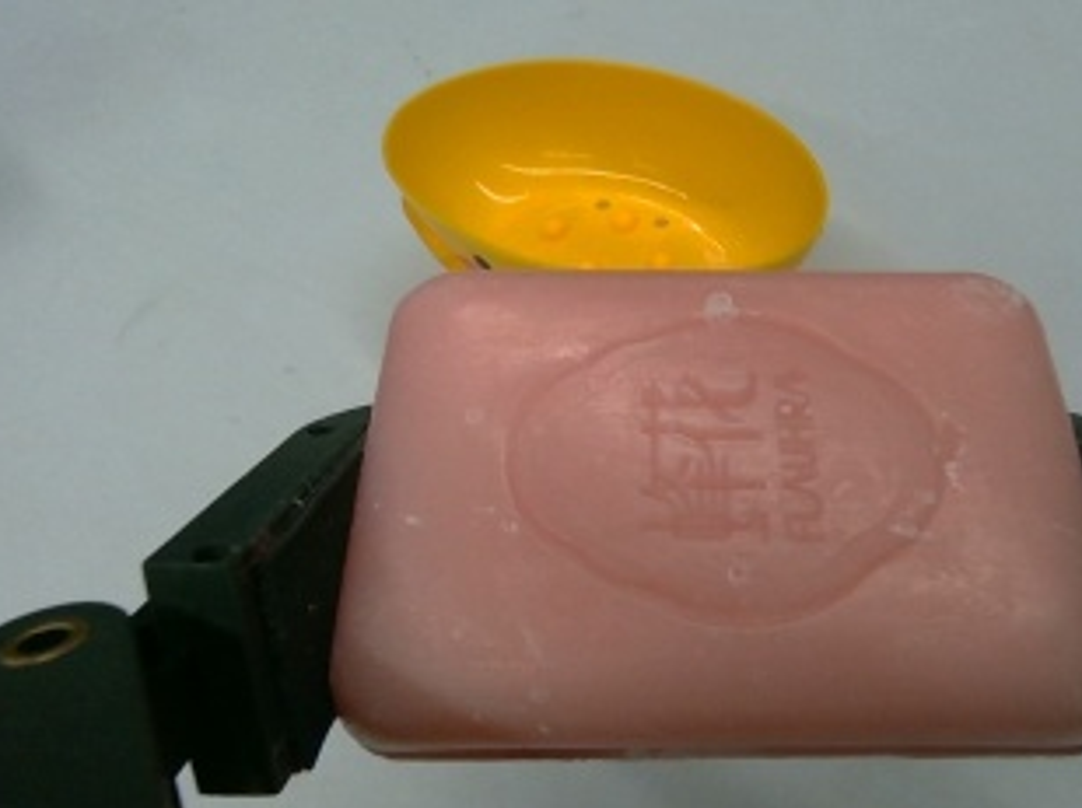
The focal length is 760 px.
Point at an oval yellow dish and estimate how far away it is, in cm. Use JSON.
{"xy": [572, 166], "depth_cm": 23.7}
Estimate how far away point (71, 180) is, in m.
0.31
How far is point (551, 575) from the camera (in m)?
0.07
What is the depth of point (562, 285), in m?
0.09
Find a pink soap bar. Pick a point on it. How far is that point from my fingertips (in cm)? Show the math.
Where the fingertips would meet: pixel (706, 477), depth ≈ 11.2 cm
Pink soap bar: pixel (726, 543), depth ≈ 7.3 cm
Ahead = object depth - fingertip depth = 7.3 - 11.2 = -3.9 cm
Right of the fingertips ≈ -0.1 cm
Down from the fingertips ≈ 0.3 cm
Total distance = √(ahead² + right² + down²) = √((-3.9)² + (-0.1)² + 0.3²) = 3.9 cm
